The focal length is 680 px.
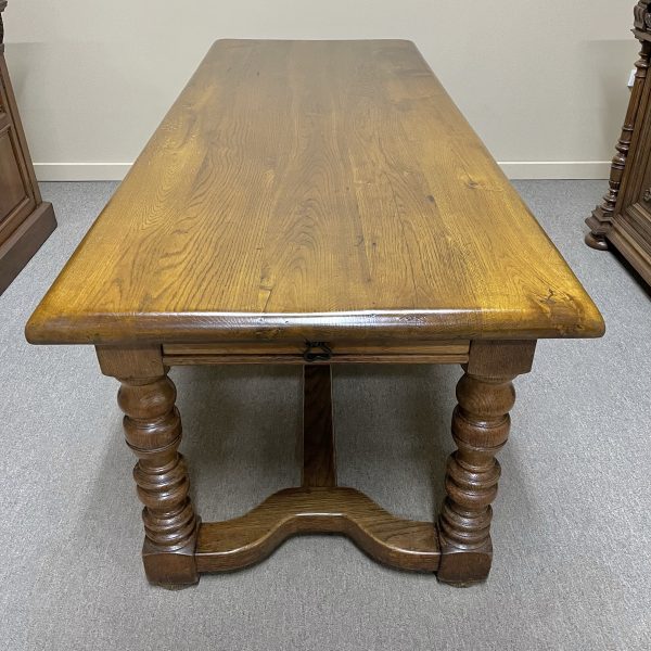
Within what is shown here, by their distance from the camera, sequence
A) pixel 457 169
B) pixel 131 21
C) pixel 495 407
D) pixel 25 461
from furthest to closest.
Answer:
pixel 131 21
pixel 25 461
pixel 457 169
pixel 495 407

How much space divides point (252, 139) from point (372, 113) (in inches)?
12.3

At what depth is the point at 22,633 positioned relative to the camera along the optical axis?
1127 millimetres

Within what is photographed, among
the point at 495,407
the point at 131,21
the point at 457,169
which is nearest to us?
the point at 495,407

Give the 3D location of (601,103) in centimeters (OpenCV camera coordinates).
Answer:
(112, -90, 275)

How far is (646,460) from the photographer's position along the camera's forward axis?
148 cm

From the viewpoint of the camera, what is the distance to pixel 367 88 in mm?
1690

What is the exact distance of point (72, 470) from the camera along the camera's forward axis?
1.45 m

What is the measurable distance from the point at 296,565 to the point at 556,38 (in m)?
2.30

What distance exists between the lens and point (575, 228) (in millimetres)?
2488

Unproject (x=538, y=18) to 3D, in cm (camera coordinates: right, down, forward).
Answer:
(82, -118, 259)

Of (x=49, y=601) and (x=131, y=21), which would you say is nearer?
(x=49, y=601)

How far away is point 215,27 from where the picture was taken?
2.60m

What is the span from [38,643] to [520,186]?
2.44 m

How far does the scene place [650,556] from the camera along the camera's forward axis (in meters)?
1.26

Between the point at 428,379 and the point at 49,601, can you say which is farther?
the point at 428,379

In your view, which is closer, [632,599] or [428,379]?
[632,599]

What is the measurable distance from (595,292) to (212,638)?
156 cm

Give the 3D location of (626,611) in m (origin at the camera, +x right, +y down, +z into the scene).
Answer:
(0.52, 0.49, 1.16)

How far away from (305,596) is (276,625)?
2.9 inches

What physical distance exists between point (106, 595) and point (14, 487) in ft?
1.19

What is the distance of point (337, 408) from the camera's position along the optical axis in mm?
1618

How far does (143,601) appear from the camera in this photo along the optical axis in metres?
1.18
